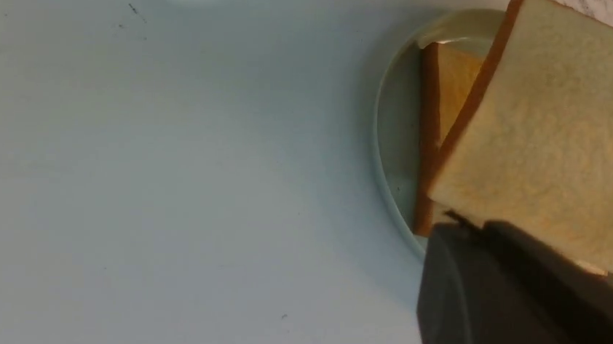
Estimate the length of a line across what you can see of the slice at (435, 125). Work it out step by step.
True size ≈ 10.8 cm
Edges: (413, 221), (454, 46)
Size in pixels = √((454 - 413)² + (221 - 46)²) = 180 px
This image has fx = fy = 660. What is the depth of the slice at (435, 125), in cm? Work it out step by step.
Depth = focal length × true size / size in pixels = 660 × 10.8 / 180 = 39.6 cm
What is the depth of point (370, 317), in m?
0.34
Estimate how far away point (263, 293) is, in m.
0.33
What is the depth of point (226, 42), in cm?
37.2
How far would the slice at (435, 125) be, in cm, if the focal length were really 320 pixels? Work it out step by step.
Depth = focal length × true size / size in pixels = 320 × 10.8 / 180 = 19.2 cm
